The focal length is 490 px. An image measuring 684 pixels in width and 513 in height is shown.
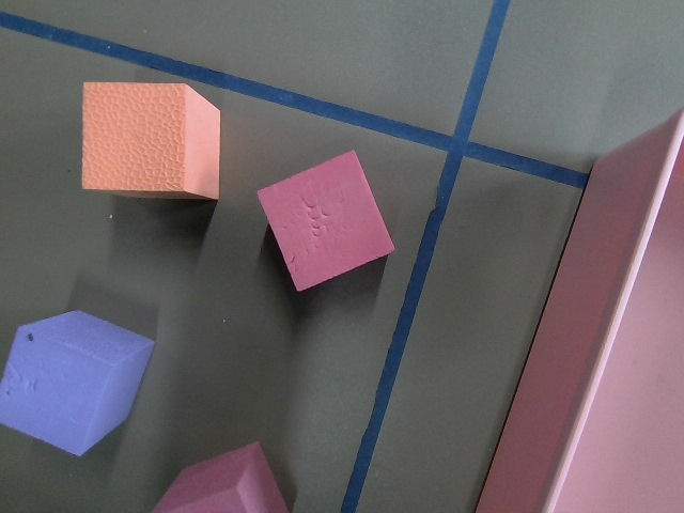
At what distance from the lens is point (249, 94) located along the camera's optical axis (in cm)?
33.1

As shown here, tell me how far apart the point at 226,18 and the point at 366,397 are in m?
0.272

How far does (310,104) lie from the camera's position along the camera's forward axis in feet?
1.081

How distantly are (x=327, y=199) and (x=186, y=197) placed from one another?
0.097 meters

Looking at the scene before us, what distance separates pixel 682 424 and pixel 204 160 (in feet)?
1.167

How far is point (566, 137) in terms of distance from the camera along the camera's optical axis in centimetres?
32.3

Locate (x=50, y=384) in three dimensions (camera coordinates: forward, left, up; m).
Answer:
(0.286, 0.170, -0.075)

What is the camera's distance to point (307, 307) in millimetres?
337

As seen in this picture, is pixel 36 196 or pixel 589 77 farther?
pixel 36 196

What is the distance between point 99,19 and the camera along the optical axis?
0.333 meters

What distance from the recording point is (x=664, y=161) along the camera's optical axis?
226 millimetres

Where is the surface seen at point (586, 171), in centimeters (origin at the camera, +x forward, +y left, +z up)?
(32.4, -16.0, 5.5)

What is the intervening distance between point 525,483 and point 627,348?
0.404 ft

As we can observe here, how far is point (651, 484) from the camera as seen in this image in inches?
12.95

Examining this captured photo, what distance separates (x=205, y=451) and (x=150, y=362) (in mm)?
74

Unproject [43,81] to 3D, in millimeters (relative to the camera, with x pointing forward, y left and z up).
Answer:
(338, 206, 119)

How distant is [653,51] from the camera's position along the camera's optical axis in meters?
0.317

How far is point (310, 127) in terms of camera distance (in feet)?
1.083

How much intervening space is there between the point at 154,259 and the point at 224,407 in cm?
11.4
